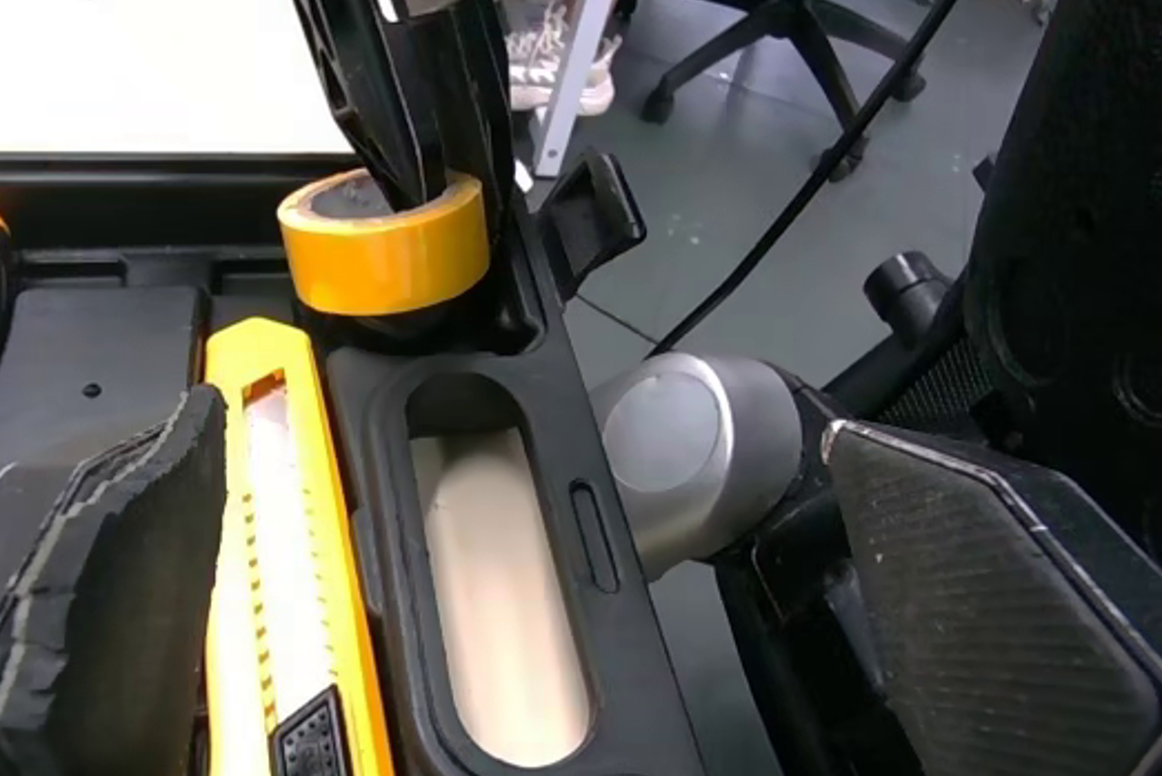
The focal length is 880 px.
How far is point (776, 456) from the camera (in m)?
0.362
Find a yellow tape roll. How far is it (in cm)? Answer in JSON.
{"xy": [363, 259], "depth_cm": 19.0}
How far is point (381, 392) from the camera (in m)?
0.197
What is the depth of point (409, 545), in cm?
17.5
